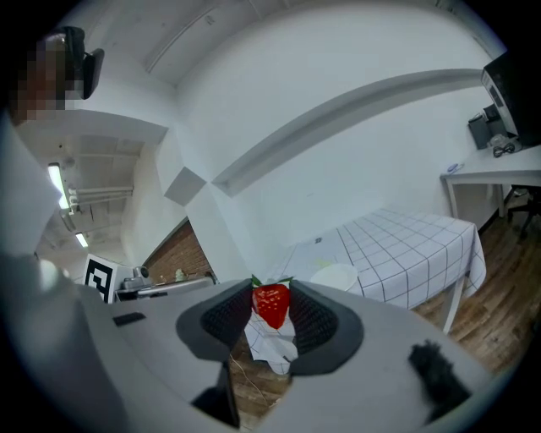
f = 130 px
* **deeper of the spot at (359, 277) and the red strawberry at (273, 304):** spot at (359, 277)
* **deeper of the spot at (261, 149) and the plate at (334, 276):** spot at (261, 149)
* **deeper of the spot at (358, 136) and the spot at (173, 267):** spot at (173, 267)
* **deeper of the spot at (181, 191) and the spot at (373, 276):** spot at (181, 191)
* **the spot at (365, 158) distance from lens (cm):** 61.1
* **3D dist the plate at (334, 276) to the red strawberry at (273, 304) (cm):** 33.6
